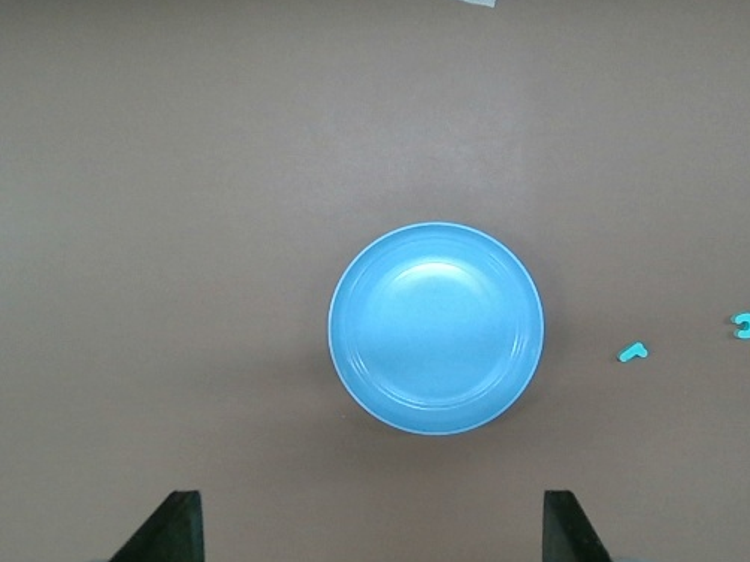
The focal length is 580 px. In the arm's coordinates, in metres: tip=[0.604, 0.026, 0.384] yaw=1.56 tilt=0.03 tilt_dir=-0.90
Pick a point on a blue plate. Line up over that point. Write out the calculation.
Blue plate: pixel (437, 329)
Where the gripper would land: (410, 307)
Offset right in the image ≈ 0.025 m
Offset up in the image ≈ -0.022 m
Image right, in the arm's axes = (cos(yaw), sin(yaw)) = (cos(1.56), sin(1.56)) = (0.011, 1.000)
Image up, in the arm's axes = (-sin(yaw), cos(yaw)) = (-1.000, 0.011)
Move = offset right × image right + offset up × image up = 0.025 × (0.011, 1.000) + (-0.022) × (-1.000, 0.011) = (0.022, 0.025) m
Goal = tip + move = (0.604, 0.026) + (0.022, 0.025) = (0.626, 0.051) m
Distance to move = √(0.022² + 0.025²) = 0.033 m
Lined up before the move (within 0.02 m)? 0.033 ≥ 0.02, so no
